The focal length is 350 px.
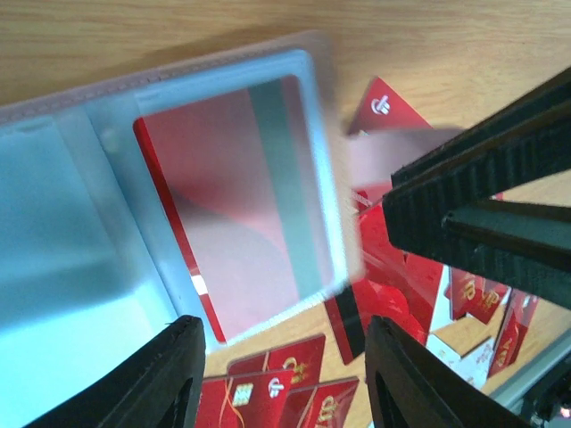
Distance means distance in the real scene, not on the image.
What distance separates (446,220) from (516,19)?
16.4 centimetres

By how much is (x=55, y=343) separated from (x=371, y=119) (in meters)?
0.140

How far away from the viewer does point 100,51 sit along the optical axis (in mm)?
94

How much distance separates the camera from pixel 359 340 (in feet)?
0.636

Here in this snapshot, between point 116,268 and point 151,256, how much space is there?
0.034 ft

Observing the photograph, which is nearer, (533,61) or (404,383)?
(404,383)

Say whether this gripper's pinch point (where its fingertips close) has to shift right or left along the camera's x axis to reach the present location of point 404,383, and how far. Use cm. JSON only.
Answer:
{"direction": "right", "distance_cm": 2.5}

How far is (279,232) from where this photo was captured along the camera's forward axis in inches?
5.16

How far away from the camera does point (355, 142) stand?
151 millimetres

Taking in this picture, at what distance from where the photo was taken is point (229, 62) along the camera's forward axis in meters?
0.111

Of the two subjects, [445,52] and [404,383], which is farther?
[445,52]

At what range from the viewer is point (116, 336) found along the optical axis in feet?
0.357

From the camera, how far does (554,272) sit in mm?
75

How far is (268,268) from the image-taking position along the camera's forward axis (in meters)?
0.133

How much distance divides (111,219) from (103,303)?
0.086 feet

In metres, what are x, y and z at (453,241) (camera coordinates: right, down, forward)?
(0.042, 0.007, 0.085)

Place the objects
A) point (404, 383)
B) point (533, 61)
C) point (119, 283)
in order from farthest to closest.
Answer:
point (533, 61) → point (119, 283) → point (404, 383)

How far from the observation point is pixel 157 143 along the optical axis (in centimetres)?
10.0

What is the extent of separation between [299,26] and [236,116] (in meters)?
0.042

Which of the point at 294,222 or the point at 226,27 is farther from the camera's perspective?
the point at 294,222

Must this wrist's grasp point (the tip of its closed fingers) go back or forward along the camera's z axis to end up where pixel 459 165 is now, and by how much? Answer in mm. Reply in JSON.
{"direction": "back", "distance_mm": 17}

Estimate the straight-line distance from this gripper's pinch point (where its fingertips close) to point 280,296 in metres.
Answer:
0.044

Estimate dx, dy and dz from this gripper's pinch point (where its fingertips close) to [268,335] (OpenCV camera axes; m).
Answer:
(-0.007, 0.022, 0.062)

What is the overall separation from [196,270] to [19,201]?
5.4 cm

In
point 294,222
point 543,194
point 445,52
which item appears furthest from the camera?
point 543,194

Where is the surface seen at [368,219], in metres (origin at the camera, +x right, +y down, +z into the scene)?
(0.042, 0.004, 0.169)

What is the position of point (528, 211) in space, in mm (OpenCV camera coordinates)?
(69, 0, 97)
